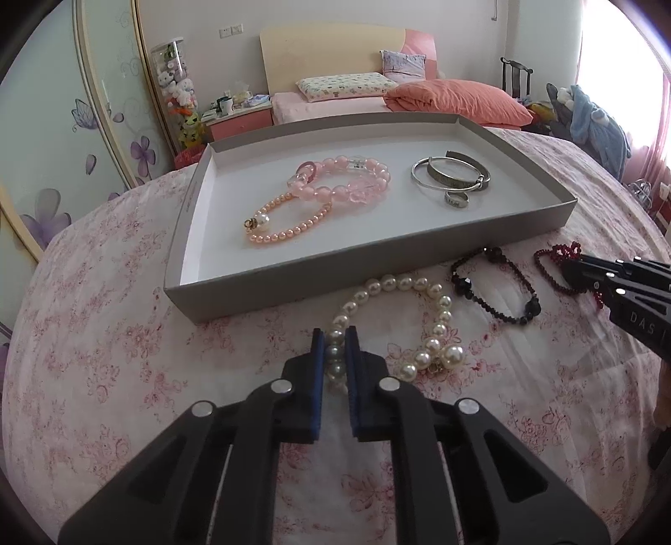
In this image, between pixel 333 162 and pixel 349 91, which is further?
pixel 349 91

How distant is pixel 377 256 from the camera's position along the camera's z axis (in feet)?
0.42

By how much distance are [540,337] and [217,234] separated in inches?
9.24

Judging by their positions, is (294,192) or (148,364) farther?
(294,192)

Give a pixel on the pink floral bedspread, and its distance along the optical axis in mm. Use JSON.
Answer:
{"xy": [125, 356], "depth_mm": 120}

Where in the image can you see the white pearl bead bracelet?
(402,323)

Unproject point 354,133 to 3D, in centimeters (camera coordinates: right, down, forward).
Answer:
(2.3, -16.1, 26.6)

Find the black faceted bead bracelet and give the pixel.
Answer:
(495, 289)

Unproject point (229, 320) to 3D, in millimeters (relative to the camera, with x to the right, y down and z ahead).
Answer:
(-60, 27, 137)

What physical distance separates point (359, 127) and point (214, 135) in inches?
64.70

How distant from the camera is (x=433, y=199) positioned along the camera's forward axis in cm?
19.5

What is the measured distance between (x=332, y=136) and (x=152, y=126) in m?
1.84

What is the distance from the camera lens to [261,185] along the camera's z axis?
8.65 inches

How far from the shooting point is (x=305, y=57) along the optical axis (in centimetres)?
139.5

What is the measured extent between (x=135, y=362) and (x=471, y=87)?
149.0 centimetres

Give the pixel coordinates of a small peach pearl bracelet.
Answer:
[289,222]

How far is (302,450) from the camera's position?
0.306 ft

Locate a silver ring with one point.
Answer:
(456,201)

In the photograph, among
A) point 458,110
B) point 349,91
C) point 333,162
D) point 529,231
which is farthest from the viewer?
point 349,91

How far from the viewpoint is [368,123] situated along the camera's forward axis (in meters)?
0.26

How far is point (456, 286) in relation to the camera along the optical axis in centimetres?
13.8

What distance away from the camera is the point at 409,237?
0.12 metres

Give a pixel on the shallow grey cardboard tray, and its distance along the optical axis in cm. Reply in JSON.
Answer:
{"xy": [377, 256], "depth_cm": 12.9}
